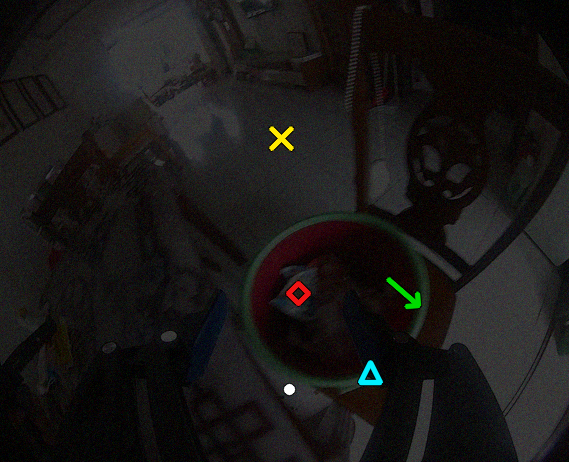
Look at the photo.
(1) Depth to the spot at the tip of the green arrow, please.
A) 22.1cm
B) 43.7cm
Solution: A
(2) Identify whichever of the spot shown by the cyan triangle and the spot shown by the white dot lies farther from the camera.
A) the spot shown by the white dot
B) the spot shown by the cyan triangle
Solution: A
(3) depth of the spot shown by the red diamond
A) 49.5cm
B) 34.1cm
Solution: B
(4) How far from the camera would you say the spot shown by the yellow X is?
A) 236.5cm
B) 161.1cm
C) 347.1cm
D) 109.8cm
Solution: B
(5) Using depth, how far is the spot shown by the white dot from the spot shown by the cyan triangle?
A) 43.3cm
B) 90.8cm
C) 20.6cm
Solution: B
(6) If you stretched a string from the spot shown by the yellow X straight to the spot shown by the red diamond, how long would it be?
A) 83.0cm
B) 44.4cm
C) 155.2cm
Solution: C
